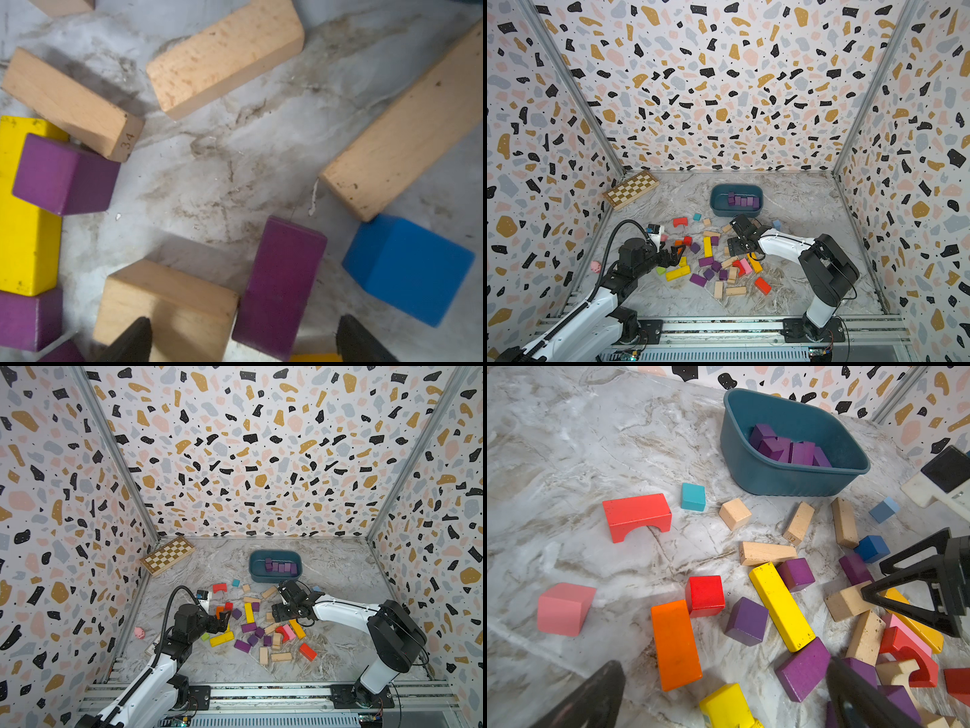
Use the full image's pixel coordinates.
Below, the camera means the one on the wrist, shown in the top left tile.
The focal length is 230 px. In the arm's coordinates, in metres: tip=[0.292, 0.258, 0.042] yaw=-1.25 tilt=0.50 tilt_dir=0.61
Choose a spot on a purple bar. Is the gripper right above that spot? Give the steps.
Purple bar: at (280, 286)
Spot straight below the gripper: (251, 315)
Error right in the picture ≈ 0.014 m
Error up in the picture ≈ 0.013 m
Picture right, in the arm's axes = (cos(yaw), sin(yaw)) = (cos(-1.25), sin(-1.25)) = (0.315, -0.949)
Picture up, in the arm's axes = (-sin(yaw), cos(yaw)) = (0.949, 0.315)
Move = error right × picture right + error up × picture up = 0.014 × (0.315, -0.949) + 0.013 × (0.949, 0.315) = (0.017, -0.009) m
Target = tip + move = (0.292, 0.258) + (0.017, -0.009) = (0.309, 0.249) m
Distance to move = √(0.017² + (-0.009)²) = 0.019 m
Lined up (within 0.02 m)? 0.019 < 0.02, so yes
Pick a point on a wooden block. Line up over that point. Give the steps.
Wooden block: at (169, 313)
Spot straight below the gripper: (251, 315)
Error right in the picture ≈ -0.033 m
Error up in the picture ≈ 0.005 m
Picture right, in the arm's axes = (cos(yaw), sin(yaw)) = (cos(-1.25), sin(-1.25)) = (0.315, -0.949)
Picture up, in the arm's axes = (-sin(yaw), cos(yaw)) = (0.949, 0.315)
Move = error right × picture right + error up × picture up = -0.033 × (0.315, -0.949) + 0.005 × (0.949, 0.315) = (-0.006, 0.033) m
Target = tip + move = (0.292, 0.258) + (-0.006, 0.033) = (0.286, 0.291) m
Distance to move = √((-0.006)² + 0.033²) = 0.034 m
Already lined up (within 0.02 m)? 0.034 ≥ 0.02, so no
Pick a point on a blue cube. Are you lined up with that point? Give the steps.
Blue cube: at (409, 268)
Spot straight below the gripper: (251, 315)
Error right in the picture ≈ 0.061 m
Error up in the picture ≈ 0.027 m
Picture right, in the arm's axes = (cos(yaw), sin(yaw)) = (cos(-1.25), sin(-1.25)) = (0.315, -0.949)
Picture up, in the arm's axes = (-sin(yaw), cos(yaw)) = (0.949, 0.315)
Move = error right × picture right + error up × picture up = 0.061 × (0.315, -0.949) + 0.027 × (0.949, 0.315) = (0.045, -0.049) m
Target = tip + move = (0.292, 0.258) + (0.045, -0.049) = (0.337, 0.209) m
Distance to move = √(0.045² + (-0.049)²) = 0.067 m
Lined up (within 0.02 m)? 0.067 ≥ 0.02, so no
